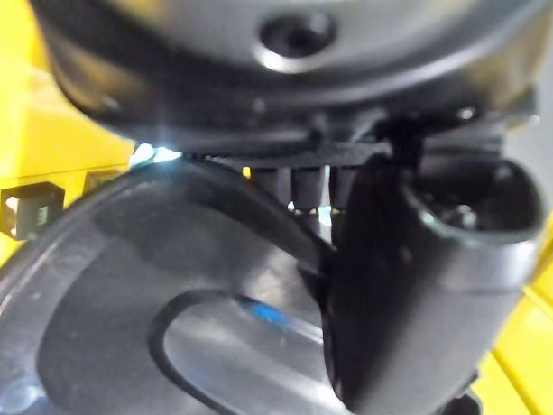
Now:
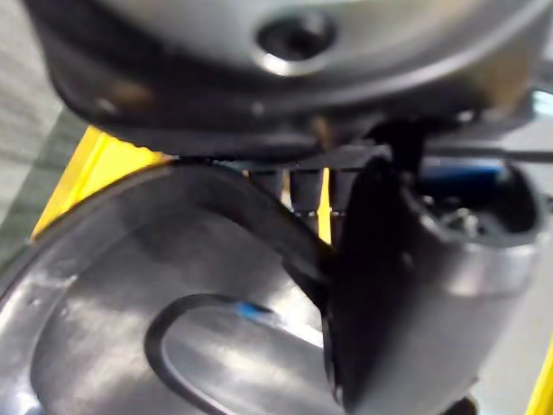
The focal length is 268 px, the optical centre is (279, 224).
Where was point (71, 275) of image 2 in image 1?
moved
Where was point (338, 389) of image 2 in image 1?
on the gripper
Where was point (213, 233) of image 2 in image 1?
moved
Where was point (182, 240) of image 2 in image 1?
moved
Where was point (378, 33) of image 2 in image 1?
moved
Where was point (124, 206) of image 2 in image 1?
moved
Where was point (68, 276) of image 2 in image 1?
moved
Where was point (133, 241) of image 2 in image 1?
moved
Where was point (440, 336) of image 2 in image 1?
moved
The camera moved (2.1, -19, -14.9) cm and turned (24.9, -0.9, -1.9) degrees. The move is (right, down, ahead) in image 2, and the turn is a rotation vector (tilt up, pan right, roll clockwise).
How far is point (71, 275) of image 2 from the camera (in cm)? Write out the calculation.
Match in image 1: it moved, so can't triangulate
Estimated depth: about 8.5 cm
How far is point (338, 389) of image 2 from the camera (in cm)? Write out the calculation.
Match in image 1: it moves with the camera, so can't triangulate
Estimated depth: about 7.0 cm
